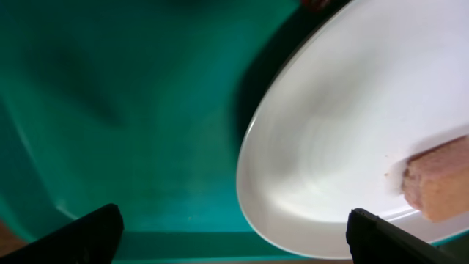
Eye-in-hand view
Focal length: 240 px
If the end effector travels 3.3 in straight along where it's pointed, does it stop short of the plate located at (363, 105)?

No.

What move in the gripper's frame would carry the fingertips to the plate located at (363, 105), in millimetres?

right 63; up 34; forward 38

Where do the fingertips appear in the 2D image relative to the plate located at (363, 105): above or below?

Below.

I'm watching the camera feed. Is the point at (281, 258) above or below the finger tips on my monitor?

Below.

